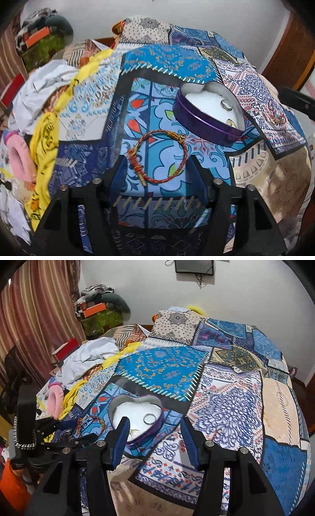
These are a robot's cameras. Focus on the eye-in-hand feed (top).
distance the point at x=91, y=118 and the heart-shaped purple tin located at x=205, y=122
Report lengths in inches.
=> approx 6.5 in
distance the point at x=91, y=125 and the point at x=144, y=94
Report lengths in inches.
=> approx 3.7 in
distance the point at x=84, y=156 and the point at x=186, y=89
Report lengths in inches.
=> approx 6.6 in
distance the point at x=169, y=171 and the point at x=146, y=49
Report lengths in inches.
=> approx 9.5 in
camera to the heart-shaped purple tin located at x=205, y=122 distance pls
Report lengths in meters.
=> It's about 0.125 m away.
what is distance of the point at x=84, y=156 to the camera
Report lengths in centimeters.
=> Around 14.0 cm.
